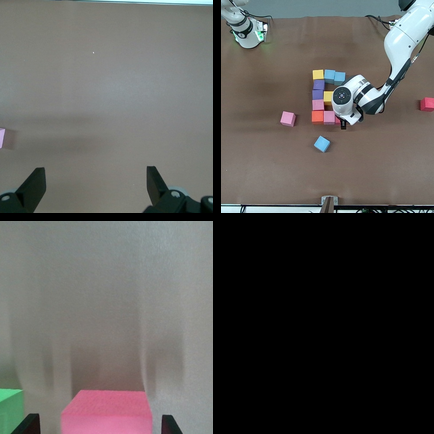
Q1. Robot, how far are your fingertips from the pink block at (105,432)?
Options: 2.4 cm | 4.1 cm
A1. 4.1 cm

